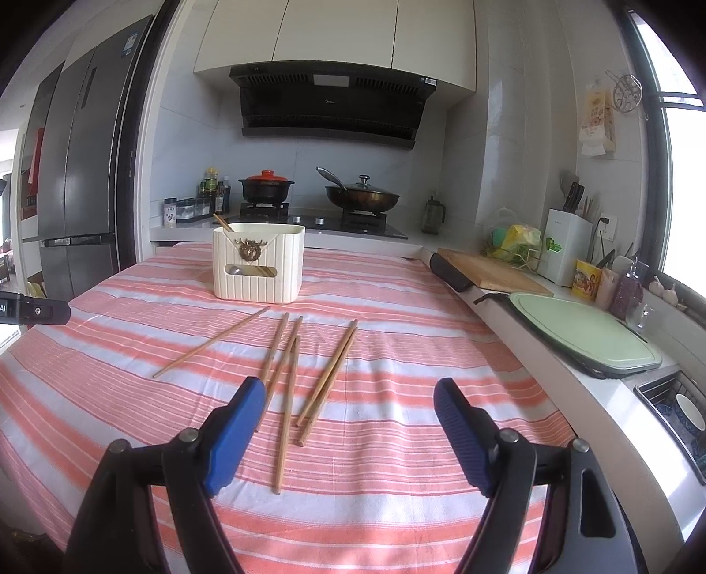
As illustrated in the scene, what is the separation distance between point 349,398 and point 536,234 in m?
0.842

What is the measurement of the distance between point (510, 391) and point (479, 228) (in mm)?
825

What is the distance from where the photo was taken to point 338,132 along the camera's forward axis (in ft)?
3.752

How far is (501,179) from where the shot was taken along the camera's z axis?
0.867m

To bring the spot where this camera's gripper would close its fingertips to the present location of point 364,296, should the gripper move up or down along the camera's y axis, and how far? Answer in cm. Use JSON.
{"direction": "up", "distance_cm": 5.4}

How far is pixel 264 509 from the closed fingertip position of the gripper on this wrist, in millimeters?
125

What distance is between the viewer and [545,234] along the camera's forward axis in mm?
756

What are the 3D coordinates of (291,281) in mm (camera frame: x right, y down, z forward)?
(-99, -42, 468)

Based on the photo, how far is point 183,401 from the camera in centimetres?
22.8

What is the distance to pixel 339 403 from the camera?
26.8cm

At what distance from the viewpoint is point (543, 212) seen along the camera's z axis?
0.751 m

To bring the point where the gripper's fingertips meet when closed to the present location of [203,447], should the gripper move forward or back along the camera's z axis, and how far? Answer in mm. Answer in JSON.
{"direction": "back", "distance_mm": 66}

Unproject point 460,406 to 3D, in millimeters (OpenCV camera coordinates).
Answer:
(40, 37, 88)

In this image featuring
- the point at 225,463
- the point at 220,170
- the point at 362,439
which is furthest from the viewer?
the point at 220,170

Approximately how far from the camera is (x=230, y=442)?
0.072 m

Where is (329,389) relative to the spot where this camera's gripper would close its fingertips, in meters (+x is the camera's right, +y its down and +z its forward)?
(-0.021, 0.054, 0.153)

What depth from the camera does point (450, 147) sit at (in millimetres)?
1156

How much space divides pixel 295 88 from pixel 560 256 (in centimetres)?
128.9

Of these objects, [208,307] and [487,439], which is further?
[208,307]

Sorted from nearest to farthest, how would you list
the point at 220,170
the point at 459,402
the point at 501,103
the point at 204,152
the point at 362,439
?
the point at 459,402, the point at 362,439, the point at 501,103, the point at 204,152, the point at 220,170

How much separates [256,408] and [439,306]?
1.652 ft

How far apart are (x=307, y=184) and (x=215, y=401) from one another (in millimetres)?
1311

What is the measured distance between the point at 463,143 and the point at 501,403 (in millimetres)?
1181

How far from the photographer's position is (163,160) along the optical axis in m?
0.784

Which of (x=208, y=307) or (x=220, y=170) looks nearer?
(x=208, y=307)

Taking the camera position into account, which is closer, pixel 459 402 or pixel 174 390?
pixel 459 402

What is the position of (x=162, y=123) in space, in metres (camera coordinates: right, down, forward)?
(-0.723, -0.706, 0.684)
